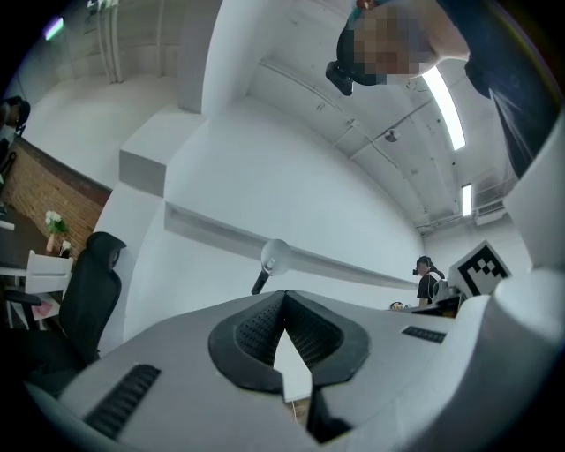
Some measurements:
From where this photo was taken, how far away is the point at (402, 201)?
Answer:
It's 224.3 centimetres away.
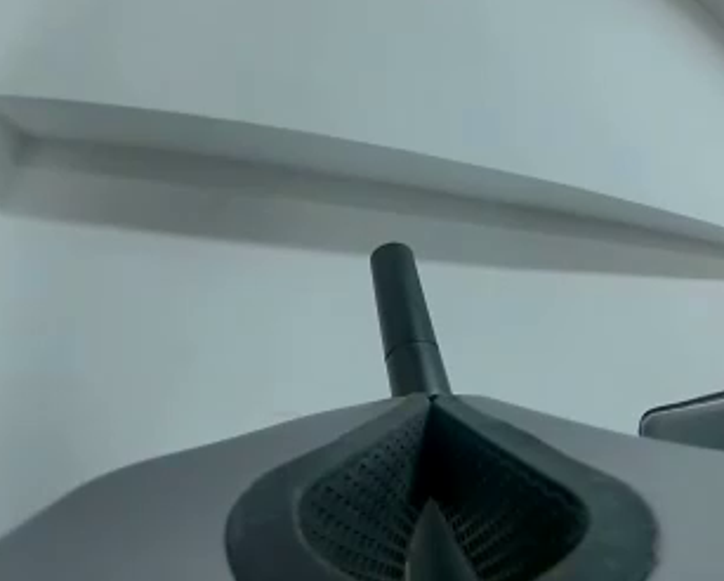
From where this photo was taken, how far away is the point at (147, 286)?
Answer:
It's 59.3 centimetres away.
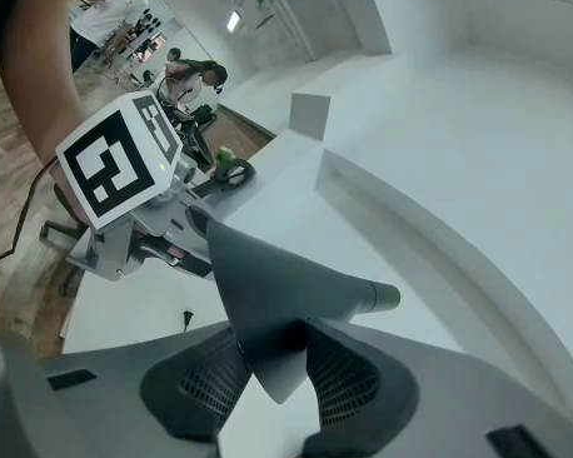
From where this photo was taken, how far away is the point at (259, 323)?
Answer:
It's 9.7 centimetres away.
